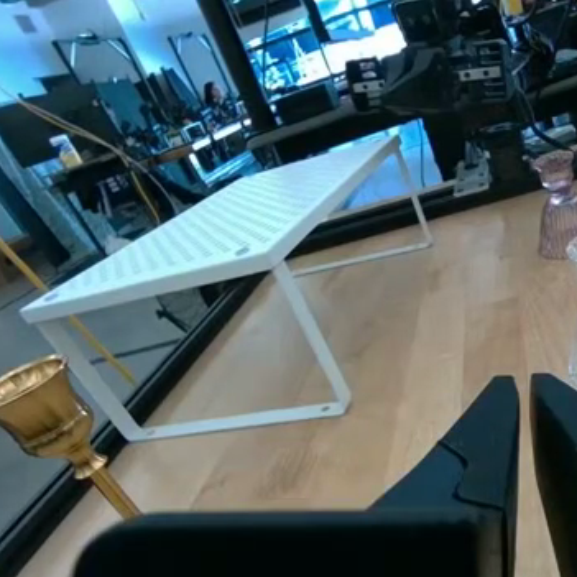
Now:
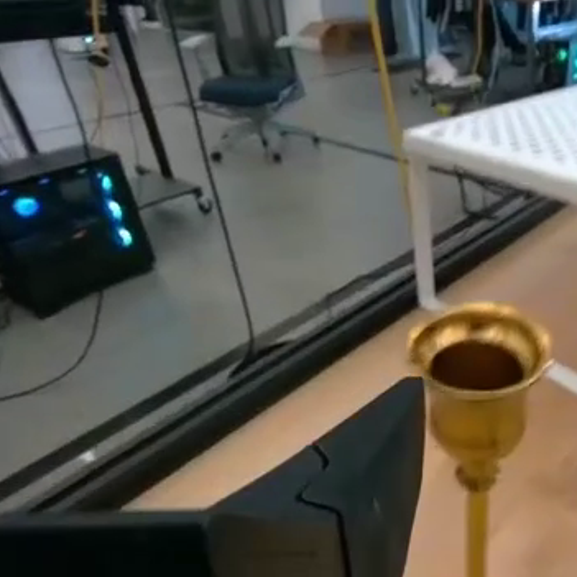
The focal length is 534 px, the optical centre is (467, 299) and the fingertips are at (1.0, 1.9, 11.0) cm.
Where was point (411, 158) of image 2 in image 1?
[40, 326]
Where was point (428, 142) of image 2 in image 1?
[40, 307]
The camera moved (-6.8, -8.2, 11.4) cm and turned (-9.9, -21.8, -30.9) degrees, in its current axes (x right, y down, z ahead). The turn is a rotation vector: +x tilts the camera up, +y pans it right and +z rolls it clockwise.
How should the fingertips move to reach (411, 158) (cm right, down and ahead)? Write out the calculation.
Match in image 1: (40, 326)
Lens distortion: too large to triangulate
Depth ≈ 34.5 cm
Right of the camera = (x − centre x) × depth / focal length = (411 − 467) × 34.5 / 534 = -3.6 cm
Down from the camera = (y − centre y) × depth / focal length = (158 − 299) × 34.5 / 534 = -9.1 cm
From the fingertips = (right, down, depth) − fingertips = (-3.6, -9.1, 34.5) − (1.0, 1.9, 11.0) = (-4.6, -11.0, 23.5) cm
Between the fingers? no
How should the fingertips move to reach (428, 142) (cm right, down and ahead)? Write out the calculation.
Match in image 1: (40, 307)
Lens distortion: small
Corrected for the turn = (40, 307) rotated by (9.9, 21.8, 30.9) degrees = (356, 83)
Shift in x = 356 − 428 = -72 px
Pixels from centre = 356 − 467 = -111 px
Depth = (focal length × move right − pixels from centre × move ahead) / shift = (534 × (-6.8) − (-111) × 11.4) / (-72) = (-3631.2 − (-1265.4)) / (-72) = -2365.8 / (-72) = 32.9 cm
Right of the camera = (x − centre x) × depth / focal length = (428 − 467) × 32.9 / 534 = -2.4 cm
Down from the camera = (y − centre y) × depth / focal length = (142 − 299) × 32.9 / 534 = -9.7 cm
From the fingertips = (right, down, depth) − fingertips = (-2.4, -9.7, 32.9) − (1.0, 1.9, 11.0) = (-3.4, -11.6, 21.9) cm
Between the fingers? no
